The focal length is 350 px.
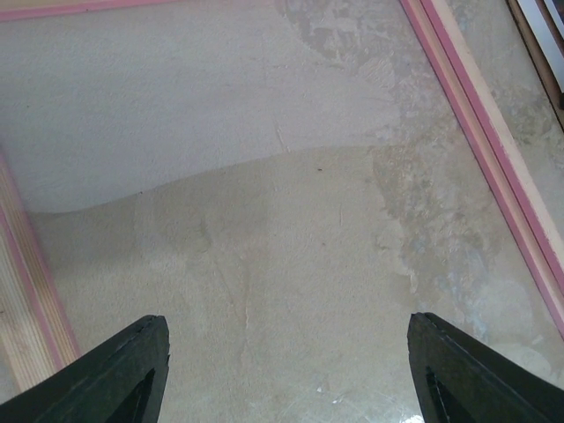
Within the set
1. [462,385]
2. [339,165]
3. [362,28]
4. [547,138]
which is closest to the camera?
[462,385]

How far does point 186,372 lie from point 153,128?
0.13 meters

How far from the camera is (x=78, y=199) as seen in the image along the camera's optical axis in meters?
0.17

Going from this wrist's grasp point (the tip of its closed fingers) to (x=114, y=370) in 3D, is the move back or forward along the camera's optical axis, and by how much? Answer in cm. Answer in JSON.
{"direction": "back", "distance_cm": 2.4}

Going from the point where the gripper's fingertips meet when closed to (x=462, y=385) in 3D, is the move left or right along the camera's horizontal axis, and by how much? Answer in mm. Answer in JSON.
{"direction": "right", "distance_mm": 36}

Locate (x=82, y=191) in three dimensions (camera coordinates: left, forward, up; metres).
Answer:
(0.103, 0.175, 0.011)

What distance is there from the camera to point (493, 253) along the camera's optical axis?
258 mm

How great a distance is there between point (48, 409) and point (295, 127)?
0.20 meters

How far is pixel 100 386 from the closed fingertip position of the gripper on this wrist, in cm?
4.7

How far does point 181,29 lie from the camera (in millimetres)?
212

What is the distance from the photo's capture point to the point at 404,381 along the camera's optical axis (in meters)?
0.21

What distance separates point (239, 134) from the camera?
21.0 cm

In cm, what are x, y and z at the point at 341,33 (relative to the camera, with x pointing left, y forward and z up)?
(-4.3, 25.4, 13.4)

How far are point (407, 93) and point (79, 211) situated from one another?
0.24 meters

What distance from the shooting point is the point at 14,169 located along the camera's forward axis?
16.7cm

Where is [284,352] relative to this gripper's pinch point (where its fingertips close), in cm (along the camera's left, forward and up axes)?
(0.1, 9.6, -4.4)

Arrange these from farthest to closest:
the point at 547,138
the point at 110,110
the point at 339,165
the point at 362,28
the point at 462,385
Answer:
1. the point at 547,138
2. the point at 362,28
3. the point at 339,165
4. the point at 110,110
5. the point at 462,385

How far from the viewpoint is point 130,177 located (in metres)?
0.18

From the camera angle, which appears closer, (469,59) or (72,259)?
(72,259)

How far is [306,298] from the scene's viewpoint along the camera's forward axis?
20.2cm

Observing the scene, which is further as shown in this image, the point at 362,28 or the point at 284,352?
the point at 362,28

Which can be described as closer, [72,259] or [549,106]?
[72,259]

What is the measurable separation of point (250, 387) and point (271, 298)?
4.7cm

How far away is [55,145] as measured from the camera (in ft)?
0.57

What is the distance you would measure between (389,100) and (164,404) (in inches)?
9.51

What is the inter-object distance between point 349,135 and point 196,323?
0.507 feet

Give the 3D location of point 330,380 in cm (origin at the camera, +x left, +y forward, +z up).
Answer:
(-2.7, 19.7, -9.6)
